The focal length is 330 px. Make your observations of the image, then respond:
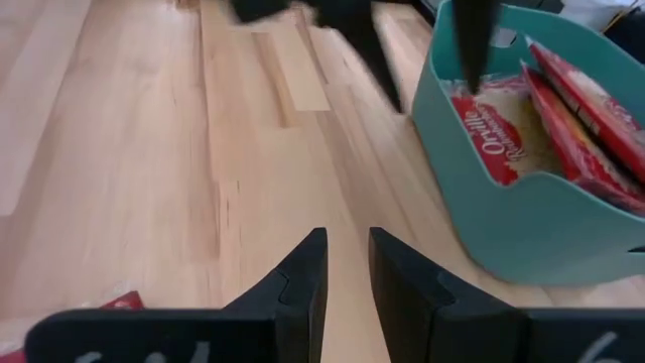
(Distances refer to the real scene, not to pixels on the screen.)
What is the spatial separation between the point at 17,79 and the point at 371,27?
350mm

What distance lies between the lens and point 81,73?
13.09 inches

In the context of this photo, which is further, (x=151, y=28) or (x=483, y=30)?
(x=151, y=28)

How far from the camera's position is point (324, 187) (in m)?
0.299

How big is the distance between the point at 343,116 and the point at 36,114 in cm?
29.1

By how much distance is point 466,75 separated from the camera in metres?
0.195

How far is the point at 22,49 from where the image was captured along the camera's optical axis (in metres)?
0.339

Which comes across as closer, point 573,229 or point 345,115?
point 573,229

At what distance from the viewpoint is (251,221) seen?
0.860 feet

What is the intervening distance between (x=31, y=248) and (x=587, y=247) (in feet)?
1.174

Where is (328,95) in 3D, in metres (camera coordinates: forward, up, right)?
(0.390, 0.105, 0.008)

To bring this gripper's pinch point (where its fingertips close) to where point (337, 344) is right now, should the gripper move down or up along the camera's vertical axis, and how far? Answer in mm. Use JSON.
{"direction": "down", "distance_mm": 88}

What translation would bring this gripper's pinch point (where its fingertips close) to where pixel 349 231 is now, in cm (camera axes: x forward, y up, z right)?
(16.4, -2.2, 1.2)

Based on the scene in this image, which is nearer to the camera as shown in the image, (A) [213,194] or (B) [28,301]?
(B) [28,301]

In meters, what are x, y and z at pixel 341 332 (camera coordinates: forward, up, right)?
(0.221, -0.101, 0.013)

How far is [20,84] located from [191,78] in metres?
0.154

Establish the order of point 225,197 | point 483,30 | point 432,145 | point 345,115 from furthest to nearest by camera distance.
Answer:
point 345,115 → point 432,145 → point 225,197 → point 483,30

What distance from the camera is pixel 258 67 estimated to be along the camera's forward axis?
401mm

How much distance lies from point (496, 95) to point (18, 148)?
42.1 cm

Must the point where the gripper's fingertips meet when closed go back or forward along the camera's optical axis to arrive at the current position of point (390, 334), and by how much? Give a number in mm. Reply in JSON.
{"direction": "back", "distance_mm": 24}

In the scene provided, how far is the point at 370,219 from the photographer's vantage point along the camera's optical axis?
0.936 feet

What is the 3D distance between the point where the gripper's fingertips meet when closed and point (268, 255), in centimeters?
15.0

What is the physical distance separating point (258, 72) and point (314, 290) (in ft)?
1.210

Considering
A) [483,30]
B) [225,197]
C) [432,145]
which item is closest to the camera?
[483,30]

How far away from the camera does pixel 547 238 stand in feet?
0.677

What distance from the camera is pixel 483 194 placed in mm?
242

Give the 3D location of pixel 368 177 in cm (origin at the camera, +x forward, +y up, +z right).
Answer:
(31.7, 0.5, 4.5)
